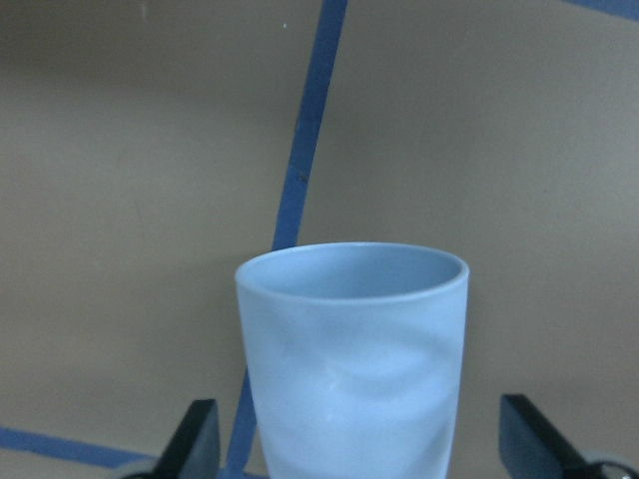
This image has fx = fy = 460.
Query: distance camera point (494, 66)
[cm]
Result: 19.4cm
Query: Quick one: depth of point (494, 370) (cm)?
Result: 21.3cm
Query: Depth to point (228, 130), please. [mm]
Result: 195mm
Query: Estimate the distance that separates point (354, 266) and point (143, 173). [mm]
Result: 98mm
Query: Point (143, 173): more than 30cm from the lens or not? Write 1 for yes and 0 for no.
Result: 0
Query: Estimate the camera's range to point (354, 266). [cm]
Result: 20.1cm
